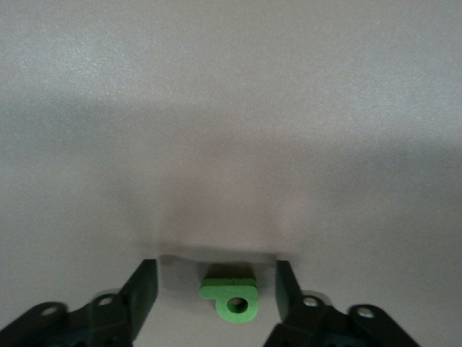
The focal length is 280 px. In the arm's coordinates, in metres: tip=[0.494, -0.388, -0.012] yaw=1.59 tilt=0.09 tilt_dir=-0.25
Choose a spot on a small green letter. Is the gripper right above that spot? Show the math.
Small green letter: at (230, 297)
Spot straight below the gripper: (215, 282)
Error right in the picture ~ 0.009 m
Error up in the picture ~ -0.002 m
Picture right, in the arm's axes = (cos(yaw), sin(yaw)) = (cos(1.59), sin(1.59)) = (-0.019, 1.000)
Picture up, in the arm's axes = (-sin(yaw), cos(yaw)) = (-1.000, -0.019)
Move = error right * picture right + error up * picture up = 0.009 * (-0.019, 1.000) + (-0.002) * (-1.000, -0.019) = (0.002, 0.009) m
Goal = tip + move = (0.494, -0.388) + (0.002, 0.009) = (0.496, -0.379) m
Length of the move = sqrt(0.002**2 + 0.009**2) = 0.009 m
Lined up (within 0.02 m)? 0.009 < 0.02, so yes
